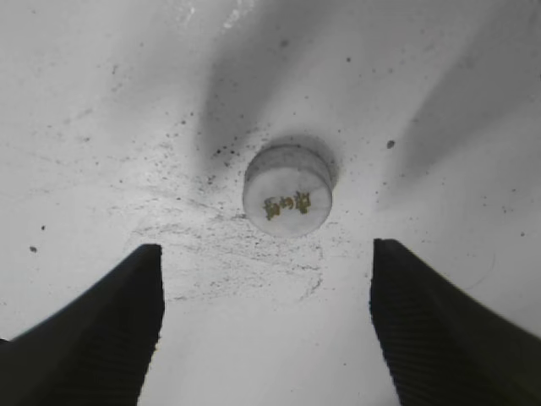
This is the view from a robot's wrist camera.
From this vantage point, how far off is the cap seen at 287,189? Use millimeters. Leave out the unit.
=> 127
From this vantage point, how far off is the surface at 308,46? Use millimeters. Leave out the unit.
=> 114
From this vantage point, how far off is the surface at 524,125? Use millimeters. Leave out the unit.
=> 121
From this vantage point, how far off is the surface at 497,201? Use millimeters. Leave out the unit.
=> 136
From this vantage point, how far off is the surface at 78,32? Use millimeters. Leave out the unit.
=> 117
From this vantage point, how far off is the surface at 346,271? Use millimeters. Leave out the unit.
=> 158
